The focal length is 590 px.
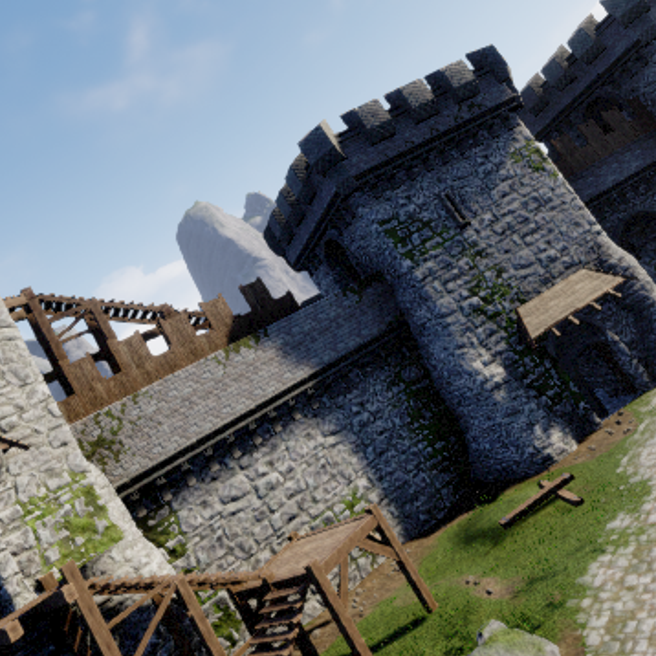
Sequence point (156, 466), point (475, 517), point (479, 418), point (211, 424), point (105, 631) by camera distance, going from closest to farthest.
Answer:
1. point (105, 631)
2. point (156, 466)
3. point (211, 424)
4. point (475, 517)
5. point (479, 418)

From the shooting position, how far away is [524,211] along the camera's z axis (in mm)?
28397

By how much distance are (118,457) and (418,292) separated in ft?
46.7

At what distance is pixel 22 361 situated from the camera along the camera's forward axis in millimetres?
16518

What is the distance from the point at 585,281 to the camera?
2775cm

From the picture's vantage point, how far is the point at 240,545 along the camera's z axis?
20.6 meters

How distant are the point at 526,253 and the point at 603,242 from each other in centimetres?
396

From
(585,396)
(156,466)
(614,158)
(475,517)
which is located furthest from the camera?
(614,158)

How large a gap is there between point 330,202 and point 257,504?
13926mm

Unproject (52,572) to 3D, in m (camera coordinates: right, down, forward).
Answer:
(-7.08, 6.24, 14.37)

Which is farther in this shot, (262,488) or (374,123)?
(374,123)

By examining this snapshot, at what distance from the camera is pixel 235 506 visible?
21.0 meters

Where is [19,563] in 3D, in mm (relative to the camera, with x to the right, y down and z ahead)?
(-7895, 5998, 14217)

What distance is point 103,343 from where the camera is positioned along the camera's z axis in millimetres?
23054

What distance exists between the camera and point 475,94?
28556 millimetres

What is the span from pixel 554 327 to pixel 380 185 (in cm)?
977

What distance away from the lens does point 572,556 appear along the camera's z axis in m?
16.7

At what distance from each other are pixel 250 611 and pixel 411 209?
17613mm

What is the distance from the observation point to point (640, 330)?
2825 cm

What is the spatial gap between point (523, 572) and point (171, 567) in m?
10.1

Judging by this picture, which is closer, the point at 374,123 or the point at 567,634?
the point at 567,634

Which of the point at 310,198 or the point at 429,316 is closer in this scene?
the point at 429,316

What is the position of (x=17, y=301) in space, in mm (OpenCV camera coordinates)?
(-11645, -1000, 20561)
